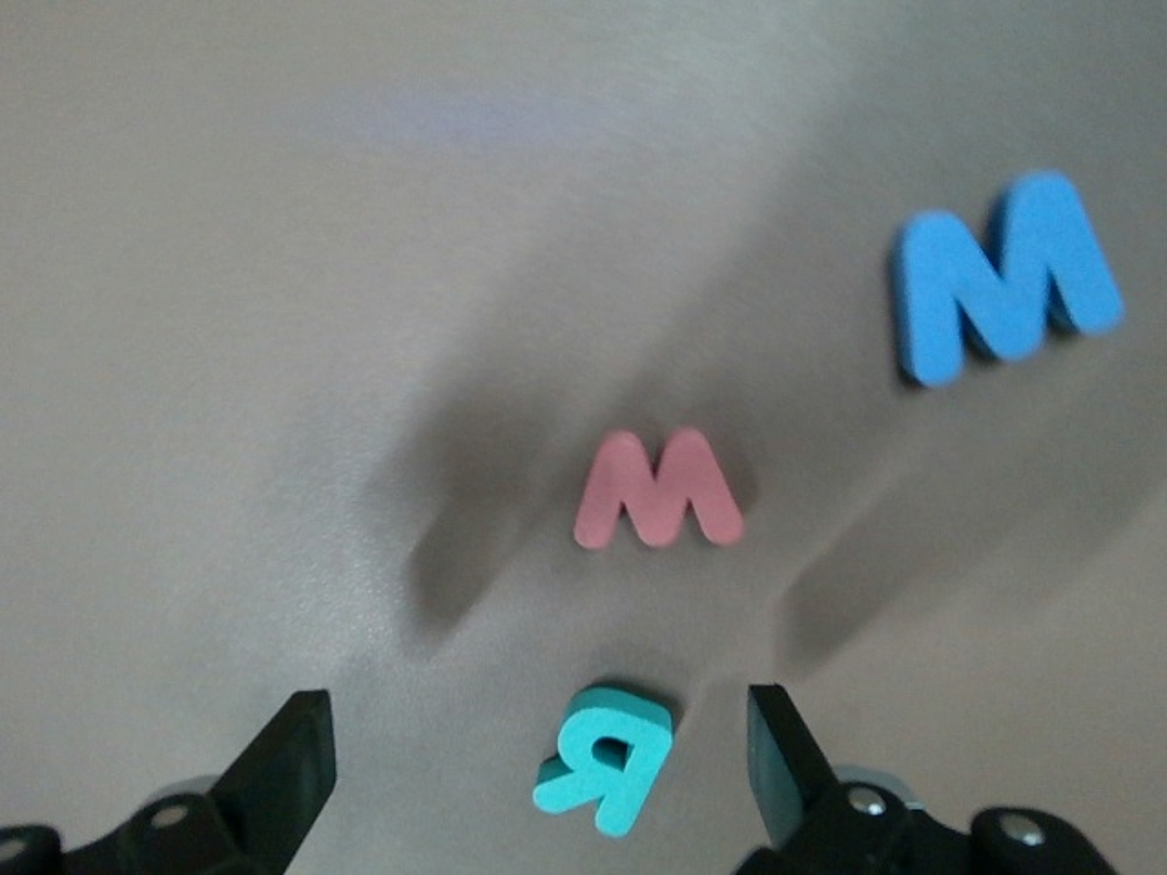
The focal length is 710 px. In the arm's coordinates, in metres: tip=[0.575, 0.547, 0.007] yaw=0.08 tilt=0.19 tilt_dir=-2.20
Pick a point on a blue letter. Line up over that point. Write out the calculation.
Blue letter: at (1054, 277)
Where the gripper would land: (546, 679)
Gap right in the picture ≈ 0.099 m
Gap up in the picture ≈ 0.094 m
Picture right, in the arm's axes = (cos(yaw), sin(yaw)) = (cos(0.08), sin(0.08)) = (0.997, 0.080)
Picture up, in the arm's axes = (-sin(yaw), cos(yaw)) = (-0.080, 0.997)
Move = gap right · picture right + gap up · picture up = 0.099 · (0.997, 0.080) + 0.094 · (-0.080, 0.997) = (0.091, 0.102) m
New position = tip + move = (0.575, 0.547) + (0.091, 0.102) = (0.666, 0.649) m
Length of the move = √(0.091² + 0.102²) = 0.137 m
Lined up before the move (within 0.02 m)? 0.137 ≥ 0.02, so no
